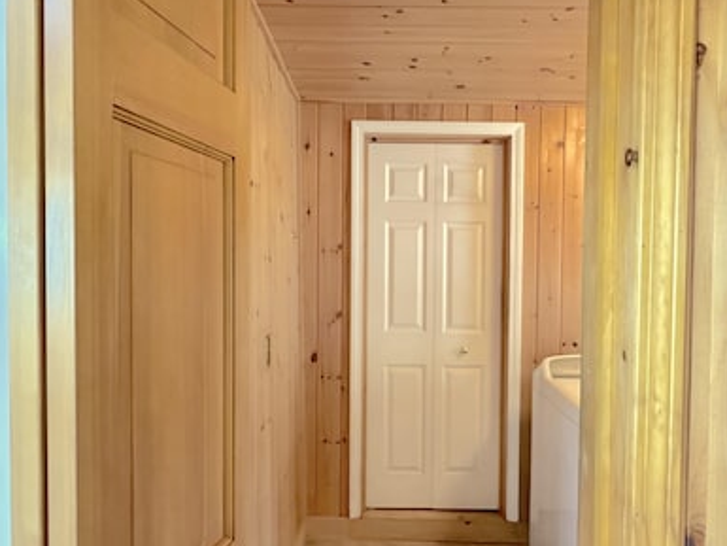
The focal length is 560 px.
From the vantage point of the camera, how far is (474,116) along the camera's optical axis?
117 inches

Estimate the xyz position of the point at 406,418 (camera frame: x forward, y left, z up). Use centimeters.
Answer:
(314, -25, -82)

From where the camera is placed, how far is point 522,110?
295 cm

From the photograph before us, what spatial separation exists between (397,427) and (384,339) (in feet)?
1.67

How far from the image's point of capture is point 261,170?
203 centimetres

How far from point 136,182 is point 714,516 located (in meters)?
0.85

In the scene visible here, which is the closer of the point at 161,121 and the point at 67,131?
the point at 67,131

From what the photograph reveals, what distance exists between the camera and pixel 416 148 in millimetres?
3093

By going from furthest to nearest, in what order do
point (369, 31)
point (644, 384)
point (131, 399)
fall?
point (369, 31)
point (644, 384)
point (131, 399)

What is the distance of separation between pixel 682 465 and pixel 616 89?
0.59m

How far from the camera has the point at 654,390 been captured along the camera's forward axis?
2.65ft

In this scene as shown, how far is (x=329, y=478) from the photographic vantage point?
120 inches

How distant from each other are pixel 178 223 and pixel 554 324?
2547mm

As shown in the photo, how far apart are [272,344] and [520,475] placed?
1.62 m

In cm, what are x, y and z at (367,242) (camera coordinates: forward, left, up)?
(309, -3, 17)

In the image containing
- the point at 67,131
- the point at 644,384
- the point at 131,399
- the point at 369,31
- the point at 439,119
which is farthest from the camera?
the point at 439,119

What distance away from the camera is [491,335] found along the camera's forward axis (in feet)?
10.2

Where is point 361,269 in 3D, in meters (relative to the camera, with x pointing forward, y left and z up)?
(3.03, 0.00, 0.02)

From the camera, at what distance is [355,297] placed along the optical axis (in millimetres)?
3006

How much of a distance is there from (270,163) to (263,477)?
3.88ft

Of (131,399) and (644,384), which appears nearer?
(131,399)

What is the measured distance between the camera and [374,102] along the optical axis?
296 cm
